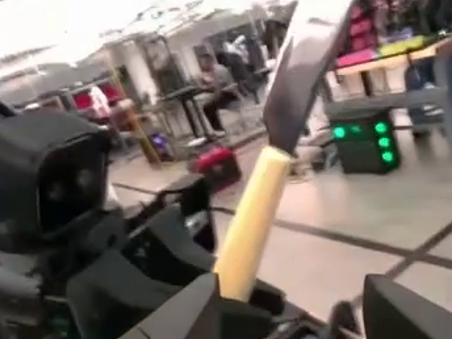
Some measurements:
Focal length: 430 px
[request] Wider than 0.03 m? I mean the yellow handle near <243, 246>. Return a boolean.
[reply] False
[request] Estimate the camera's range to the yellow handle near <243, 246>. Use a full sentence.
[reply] The distance between the lens and the yellow handle near <243, 246> is 17.0 cm.
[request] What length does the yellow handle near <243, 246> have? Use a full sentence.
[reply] The maximum extent of the yellow handle near <243, 246> is roughly 6.3 cm.
